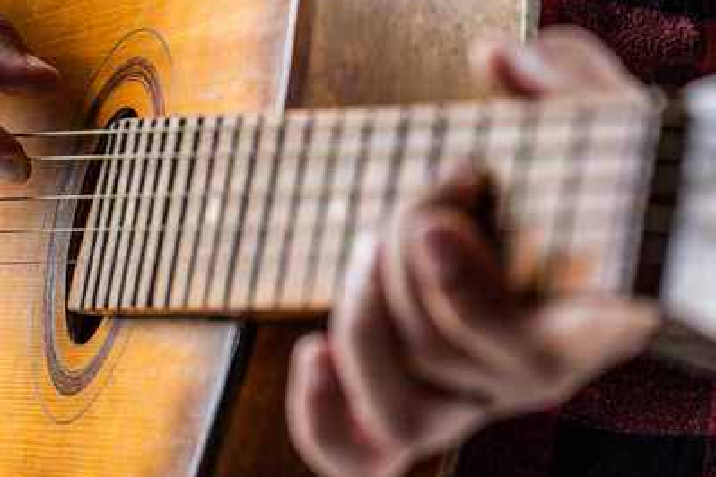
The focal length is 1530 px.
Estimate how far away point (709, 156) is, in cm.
71.0
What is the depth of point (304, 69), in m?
1.010
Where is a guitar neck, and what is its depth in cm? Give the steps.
Pixel: (343, 189)
Opposite edges: (85, 226), (655, 167)
Size in the image = √((655 - 85)² + (226 - 167)²) = 573 px
Physical size ≈ 33.8 cm
Distance = focal length · physical size / size in the image = 1530 · 33.8 / 573 = 90.3 cm
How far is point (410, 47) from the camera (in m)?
1.035
